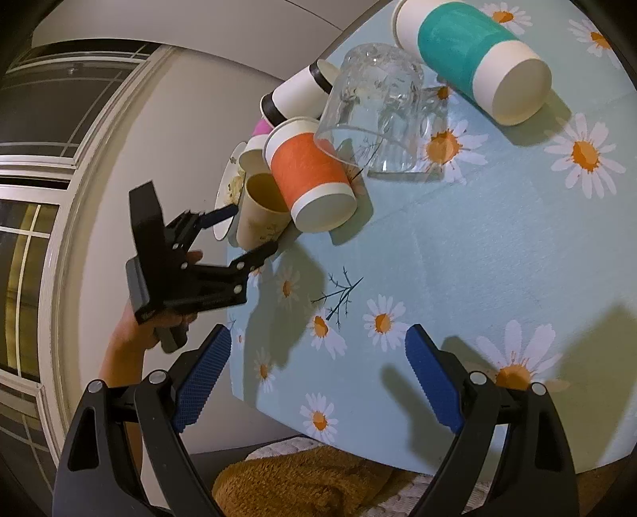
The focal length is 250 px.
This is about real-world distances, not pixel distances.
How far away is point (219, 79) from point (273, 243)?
1319 millimetres

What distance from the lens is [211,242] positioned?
0.768 m

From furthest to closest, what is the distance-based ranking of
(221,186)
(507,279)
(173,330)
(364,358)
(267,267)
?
(221,186) → (267,267) → (173,330) → (364,358) → (507,279)

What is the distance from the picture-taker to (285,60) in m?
1.093

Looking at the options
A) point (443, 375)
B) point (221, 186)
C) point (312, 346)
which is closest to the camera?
point (443, 375)

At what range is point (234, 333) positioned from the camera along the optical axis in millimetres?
433

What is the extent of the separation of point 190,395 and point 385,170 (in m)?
0.197

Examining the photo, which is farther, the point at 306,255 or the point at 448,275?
the point at 306,255

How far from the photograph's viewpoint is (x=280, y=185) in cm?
20.6

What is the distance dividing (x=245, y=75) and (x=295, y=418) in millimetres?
1617

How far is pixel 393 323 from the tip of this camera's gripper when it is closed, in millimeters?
66

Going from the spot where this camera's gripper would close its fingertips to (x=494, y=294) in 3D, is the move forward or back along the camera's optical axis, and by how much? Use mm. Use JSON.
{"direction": "back", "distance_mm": 20}

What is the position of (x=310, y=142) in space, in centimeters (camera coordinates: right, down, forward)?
(-0.5, -10.3, 19.1)

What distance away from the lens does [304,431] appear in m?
0.230

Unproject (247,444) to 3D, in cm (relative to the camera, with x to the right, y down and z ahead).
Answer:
(-22.5, 59.3, 62.2)

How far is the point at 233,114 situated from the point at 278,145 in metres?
1.057

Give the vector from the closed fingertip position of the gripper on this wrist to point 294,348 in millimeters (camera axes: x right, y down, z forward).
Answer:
(-25, 58, 133)

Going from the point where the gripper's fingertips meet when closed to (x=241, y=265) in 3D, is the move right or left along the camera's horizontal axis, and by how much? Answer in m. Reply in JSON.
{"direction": "left", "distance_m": 0.074}

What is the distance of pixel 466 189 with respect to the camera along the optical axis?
0.421 ft

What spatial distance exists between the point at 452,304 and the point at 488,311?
0.97 inches

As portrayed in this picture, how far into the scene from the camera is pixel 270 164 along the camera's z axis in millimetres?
217

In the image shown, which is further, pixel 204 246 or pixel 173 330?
pixel 204 246

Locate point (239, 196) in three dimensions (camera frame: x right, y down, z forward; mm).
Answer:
(-126, -112, 380)

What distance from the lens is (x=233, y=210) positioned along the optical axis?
309mm

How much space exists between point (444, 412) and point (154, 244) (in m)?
0.215

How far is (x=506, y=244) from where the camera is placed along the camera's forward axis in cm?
10.6

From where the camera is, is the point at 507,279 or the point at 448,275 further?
the point at 448,275
